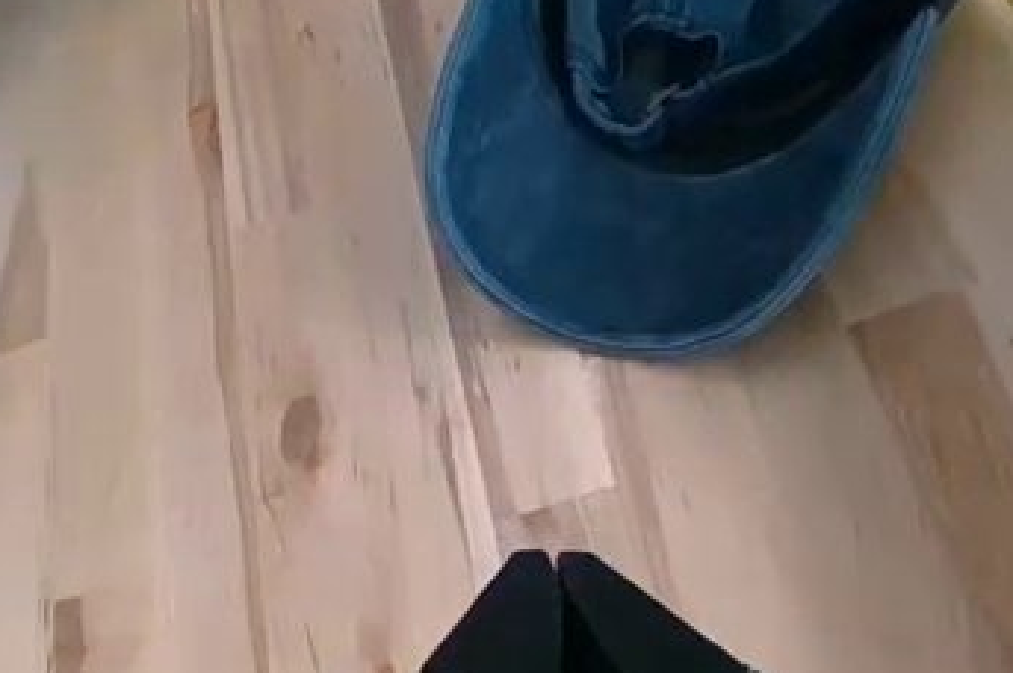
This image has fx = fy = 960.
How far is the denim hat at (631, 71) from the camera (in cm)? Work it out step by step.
Physical size ≈ 15.2 cm
Opposite edges: (468, 9), (882, 167)
Apparent size = √((882 - 468)² + (167 - 9)²) = 443 px
Depth = focal length × physical size / apparent size = 960 × 15.2 / 443 = 32.9 cm
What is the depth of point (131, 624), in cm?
35.8
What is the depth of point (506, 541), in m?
0.326
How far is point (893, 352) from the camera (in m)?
0.312
